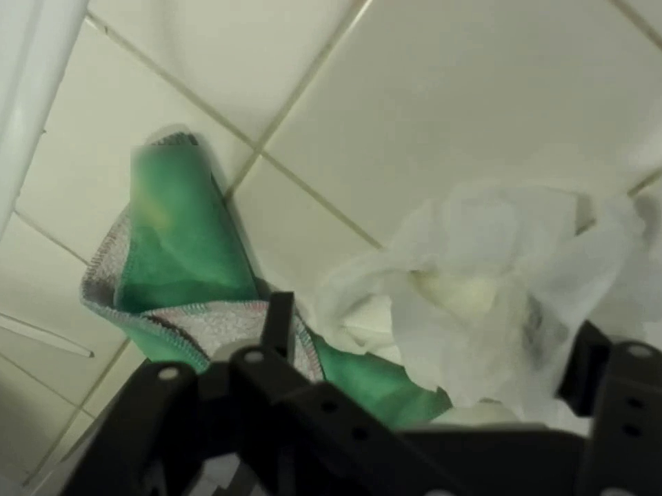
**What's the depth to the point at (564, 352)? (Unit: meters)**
Approx. 0.140 meters

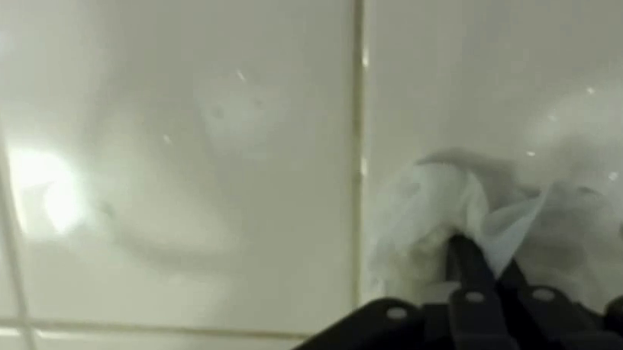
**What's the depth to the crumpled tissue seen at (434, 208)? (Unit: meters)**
Approx. 0.161 meters

